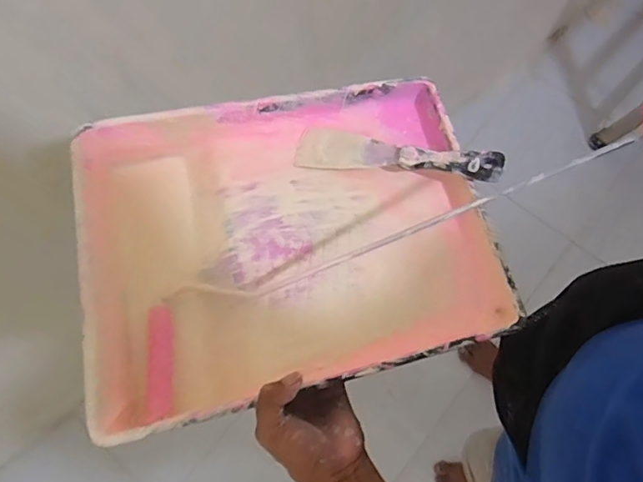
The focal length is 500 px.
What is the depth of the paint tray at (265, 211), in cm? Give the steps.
Endpoints: (85, 407), (514, 282)
Real size ≈ 41.4 cm
Apparent size = √((514 − 85)² + (407 − 282)²) = 447 px
Distance = focal length × real size / apparent size = 500 × 41.4 / 447 = 46.3 cm
